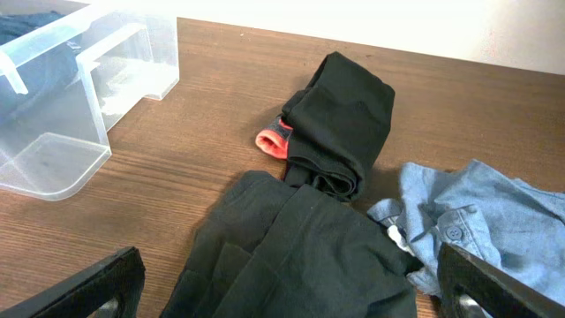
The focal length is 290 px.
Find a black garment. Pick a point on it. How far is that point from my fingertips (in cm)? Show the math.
Where the fingertips would meet: at (279, 263), depth ≈ 9.5 cm
Black garment: at (338, 113), depth ≈ 29.8 cm
Forward = object depth - fingertip depth = 29.8 - 9.5 = 20.3 cm
Right of the fingertips ≈ 6.1 cm
Down from the fingertips ≈ -8.1 cm
Straight-line distance = √(forward² + right² + down²) = √(20.3² + 6.1² + (-8.1)²) = 22.7 cm
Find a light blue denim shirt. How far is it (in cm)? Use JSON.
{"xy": [473, 208], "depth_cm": 20.5}
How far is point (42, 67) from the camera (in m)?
0.249
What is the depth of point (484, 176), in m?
0.238
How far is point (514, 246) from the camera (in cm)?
20.7
